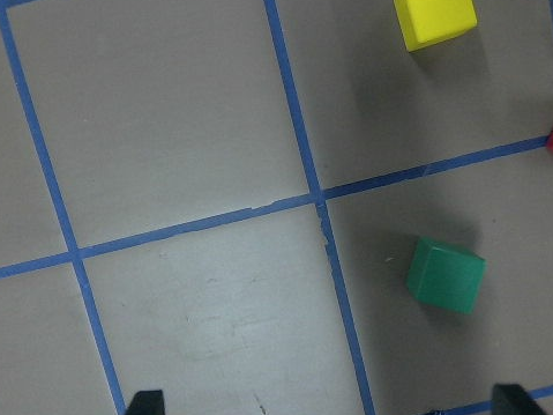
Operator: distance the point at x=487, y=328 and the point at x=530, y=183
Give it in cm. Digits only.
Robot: 14.4
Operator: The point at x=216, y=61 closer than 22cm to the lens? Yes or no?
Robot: No
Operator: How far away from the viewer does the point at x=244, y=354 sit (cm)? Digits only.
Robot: 52.4
